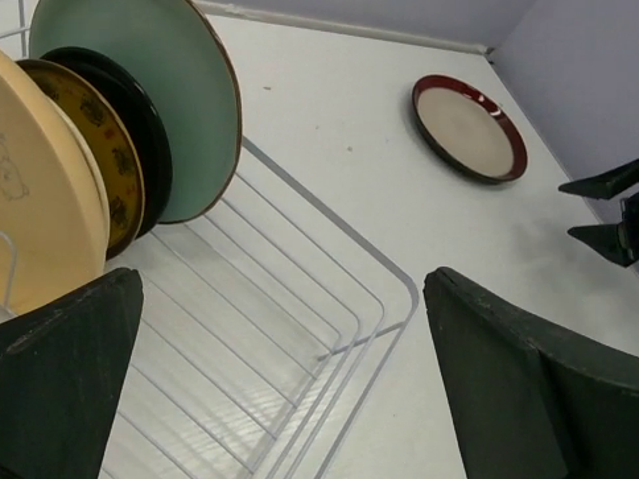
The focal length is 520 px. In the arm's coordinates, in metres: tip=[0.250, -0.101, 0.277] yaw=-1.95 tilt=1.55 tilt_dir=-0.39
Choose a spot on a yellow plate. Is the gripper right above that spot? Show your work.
Yellow plate: at (66, 89)
Where the gripper would land: (132, 468)
Offset right in the image: about -0.099 m
Offset up in the image: about 0.187 m
Image right, in the arm's axes = (cos(yaw), sin(yaw)) = (cos(-1.95), sin(-1.95)) = (-0.370, -0.929)
Image up, in the arm's axes = (-sin(yaw), cos(yaw)) = (0.929, -0.370)
Move = offset right * image right + offset up * image up = -0.099 * (-0.370, -0.929) + 0.187 * (0.929, -0.370) = (0.210, 0.023) m
Goal = tip + move = (0.250, -0.101) + (0.210, 0.023) = (0.460, -0.078) m
Distance to move = sqrt(0.210^2 + 0.023^2) = 0.211 m
Lined up (within 0.02 m)? 0.211 >= 0.02, so no
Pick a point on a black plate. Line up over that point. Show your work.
Black plate: at (112, 82)
Where the gripper would land: (132, 468)
Offset right in the image: about -0.075 m
Offset up in the image: about 0.206 m
Image right, in the arm's axes = (cos(yaw), sin(yaw)) = (cos(-1.95), sin(-1.95)) = (-0.370, -0.929)
Image up, in the arm's axes = (-sin(yaw), cos(yaw)) = (0.929, -0.370)
Move = offset right * image right + offset up * image up = -0.075 * (-0.370, -0.929) + 0.206 * (0.929, -0.370) = (0.219, -0.007) m
Goal = tip + move = (0.250, -0.101) + (0.219, -0.007) = (0.469, -0.108) m
Distance to move = sqrt(0.219^2 + (-0.007)^2) = 0.219 m
Lined up to begin with (within 0.02 m)? 0.219 >= 0.02, so no
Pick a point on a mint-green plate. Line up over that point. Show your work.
Mint-green plate: at (110, 7)
Where the gripper would land: (132, 468)
Offset right in the image: about -0.090 m
Offset up in the image: about 0.253 m
Image right, in the arm's axes = (cos(yaw), sin(yaw)) = (cos(-1.95), sin(-1.95)) = (-0.370, -0.929)
Image up, in the arm's axes = (-sin(yaw), cos(yaw)) = (0.929, -0.370)
Move = offset right * image right + offset up * image up = -0.090 * (-0.370, -0.929) + 0.253 * (0.929, -0.370) = (0.268, -0.010) m
Goal = tip + move = (0.250, -0.101) + (0.268, -0.010) = (0.518, -0.111) m
Distance to move = sqrt(0.268^2 + (-0.010)^2) = 0.268 m
Lined up to begin with (within 0.02 m)? 0.268 >= 0.02, so no
